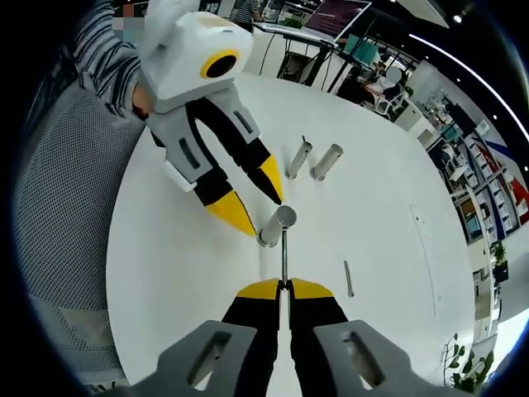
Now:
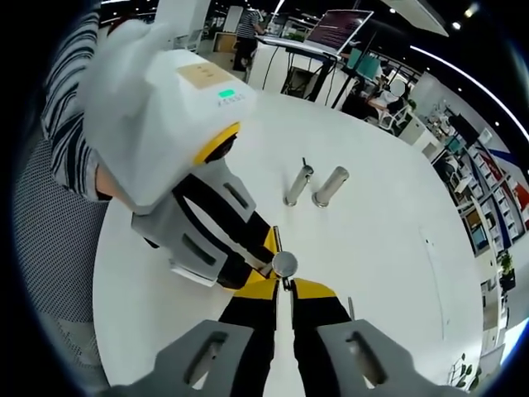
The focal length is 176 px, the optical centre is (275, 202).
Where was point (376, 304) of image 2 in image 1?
[371, 271]
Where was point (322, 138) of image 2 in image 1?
[319, 120]
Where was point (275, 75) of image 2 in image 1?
[272, 60]
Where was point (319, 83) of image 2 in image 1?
[315, 68]
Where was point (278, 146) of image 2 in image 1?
[278, 126]
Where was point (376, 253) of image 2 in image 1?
[369, 224]
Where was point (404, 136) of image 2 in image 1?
[400, 122]
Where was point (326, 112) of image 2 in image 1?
[321, 96]
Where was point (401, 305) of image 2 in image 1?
[394, 275]
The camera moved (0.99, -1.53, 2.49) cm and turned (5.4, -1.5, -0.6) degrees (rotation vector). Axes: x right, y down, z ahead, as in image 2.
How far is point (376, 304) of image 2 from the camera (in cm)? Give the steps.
Same point in image 1: (371, 271)
Lens distortion: too large to triangulate
Depth by eye ≈ 18.0 cm
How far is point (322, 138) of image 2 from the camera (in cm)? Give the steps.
Same point in image 1: (319, 120)
Lens distortion: too large to triangulate
Depth by eye ≈ 36.2 cm
